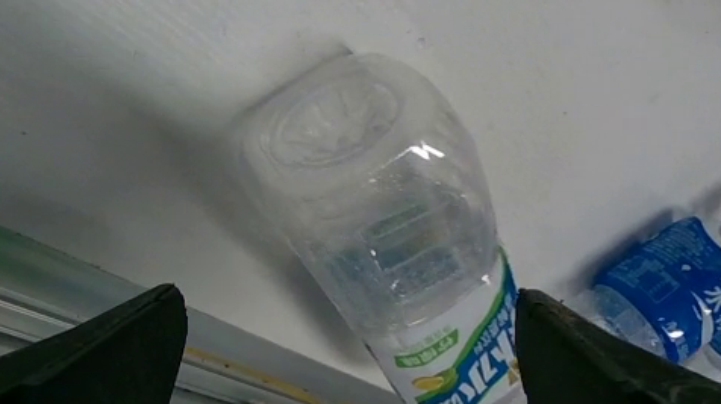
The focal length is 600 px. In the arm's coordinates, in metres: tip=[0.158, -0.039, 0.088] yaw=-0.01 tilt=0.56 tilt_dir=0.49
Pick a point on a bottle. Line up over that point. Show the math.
Bottle: at (418, 200)
Where the gripper would land: (254, 177)
Gap right in the image ≈ 0.039 m
Gap up in the image ≈ 0.002 m
Image right, in the arm's axes = (cos(yaw), sin(yaw)) = (cos(-0.01), sin(-0.01)) = (1.000, -0.010)
Image up, in the arm's axes = (-sin(yaw), cos(yaw)) = (0.010, 1.000)
Move = gap right · image right + gap up · image up = 0.039 · (1.000, -0.010) + 0.002 · (0.010, 1.000) = (0.039, 0.002) m
New position = tip + move = (0.158, -0.039) + (0.039, 0.002) = (0.197, -0.037) m
Length of the move = √(0.039² + 0.002²) = 0.039 m
Lined up before moving (within 0.02 m)? 0.039 ≥ 0.02, so no
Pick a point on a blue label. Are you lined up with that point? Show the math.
Blue label: at (688, 286)
Where the gripper would land: (254, 177)
Gap right in the image ≈ 0.216 m
Gap up in the image ≈ -0.108 m
Image right, in the arm's axes = (cos(yaw), sin(yaw)) = (cos(-0.01), sin(-0.01)) = (1.000, -0.010)
Image up, in the arm's axes = (-sin(yaw), cos(yaw)) = (0.010, 1.000)
Move = gap right · image right + gap up · image up = 0.216 · (1.000, -0.010) + (-0.108) · (0.010, 1.000) = (0.215, -0.110) m
New position = tip + move = (0.158, -0.039) + (0.215, -0.110) = (0.373, -0.149) m
Length of the move = √(0.215² + (-0.110)²) = 0.242 m
Lined up (within 0.02 m)? 0.242 ≥ 0.02, so no
